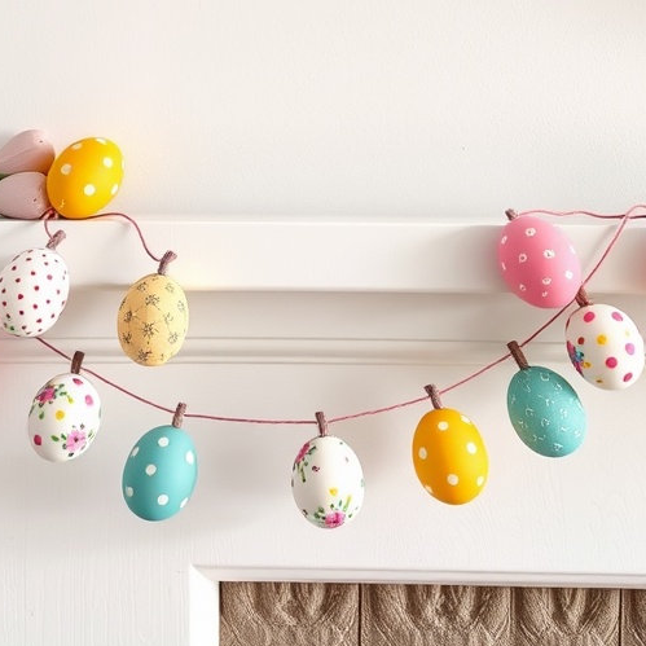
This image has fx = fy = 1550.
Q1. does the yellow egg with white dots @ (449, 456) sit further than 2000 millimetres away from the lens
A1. no

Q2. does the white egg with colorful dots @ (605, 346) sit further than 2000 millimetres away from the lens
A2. no

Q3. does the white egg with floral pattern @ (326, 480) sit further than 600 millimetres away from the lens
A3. yes

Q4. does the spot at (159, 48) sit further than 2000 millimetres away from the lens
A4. no

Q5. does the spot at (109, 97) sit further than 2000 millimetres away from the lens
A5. no

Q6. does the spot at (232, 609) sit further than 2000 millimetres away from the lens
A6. no

